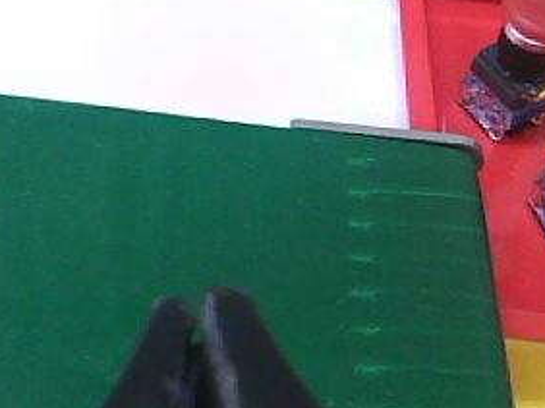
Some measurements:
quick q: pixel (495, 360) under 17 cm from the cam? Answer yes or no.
No
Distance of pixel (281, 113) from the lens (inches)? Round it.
19 in
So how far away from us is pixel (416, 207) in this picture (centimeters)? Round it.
37 cm
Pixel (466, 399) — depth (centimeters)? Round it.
33 cm
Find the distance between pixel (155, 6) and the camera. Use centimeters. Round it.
52 cm
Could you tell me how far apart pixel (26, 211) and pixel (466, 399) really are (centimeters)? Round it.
17 cm
